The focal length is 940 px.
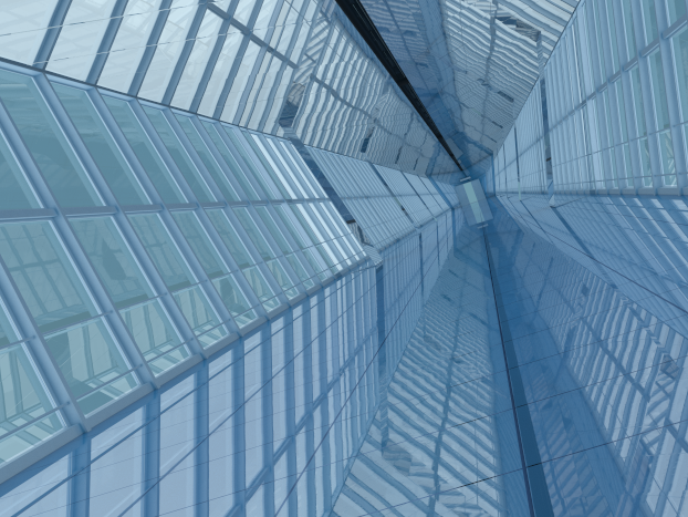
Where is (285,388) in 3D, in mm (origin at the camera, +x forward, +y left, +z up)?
(7909, 458, -937)

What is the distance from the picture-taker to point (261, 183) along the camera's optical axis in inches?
1528

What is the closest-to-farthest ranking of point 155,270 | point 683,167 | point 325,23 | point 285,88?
point 325,23
point 155,270
point 683,167
point 285,88

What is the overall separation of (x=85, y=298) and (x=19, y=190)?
18.3ft

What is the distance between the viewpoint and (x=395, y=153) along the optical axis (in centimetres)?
5058

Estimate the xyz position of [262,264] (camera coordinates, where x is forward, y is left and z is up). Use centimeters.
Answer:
(1937, 160, -9)

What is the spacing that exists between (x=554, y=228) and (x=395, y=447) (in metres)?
12.2

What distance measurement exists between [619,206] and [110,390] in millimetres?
19668

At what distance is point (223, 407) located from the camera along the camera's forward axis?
7957mm

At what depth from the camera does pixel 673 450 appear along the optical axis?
11.2 ft

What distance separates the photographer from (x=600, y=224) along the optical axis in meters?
14.0

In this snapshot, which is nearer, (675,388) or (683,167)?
(675,388)

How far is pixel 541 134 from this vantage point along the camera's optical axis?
137 feet

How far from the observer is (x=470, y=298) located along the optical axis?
9926 mm

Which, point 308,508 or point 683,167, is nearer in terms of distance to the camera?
point 308,508

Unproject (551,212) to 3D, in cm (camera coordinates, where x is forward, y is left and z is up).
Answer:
(2276, -476, 110)

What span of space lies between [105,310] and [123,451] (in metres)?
4.25

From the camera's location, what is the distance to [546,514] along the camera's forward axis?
10.5ft

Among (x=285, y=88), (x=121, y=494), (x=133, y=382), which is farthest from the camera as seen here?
(x=133, y=382)

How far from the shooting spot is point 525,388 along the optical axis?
503 cm

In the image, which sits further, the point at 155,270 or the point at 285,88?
the point at 285,88

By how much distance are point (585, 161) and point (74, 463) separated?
19301mm

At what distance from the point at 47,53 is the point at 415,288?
232 inches
